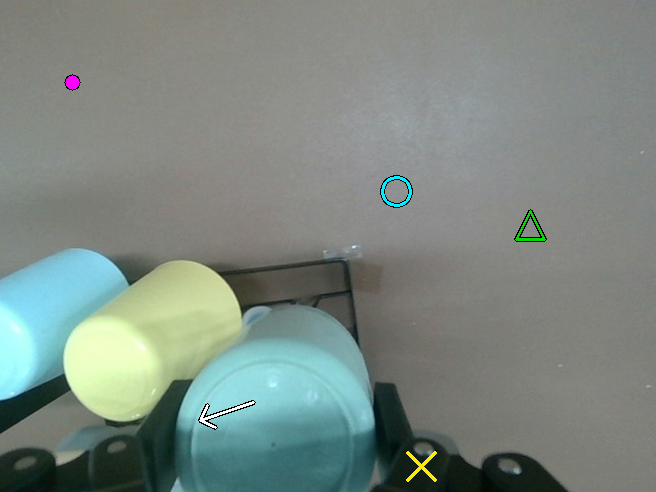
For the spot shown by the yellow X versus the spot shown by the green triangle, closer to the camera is the spot shown by the yellow X.
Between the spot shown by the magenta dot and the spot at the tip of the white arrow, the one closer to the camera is the spot at the tip of the white arrow.
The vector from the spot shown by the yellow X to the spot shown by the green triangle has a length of 29.3 cm.
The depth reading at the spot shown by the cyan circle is 36.1 cm.
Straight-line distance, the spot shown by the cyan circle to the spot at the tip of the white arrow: 27.1 cm.
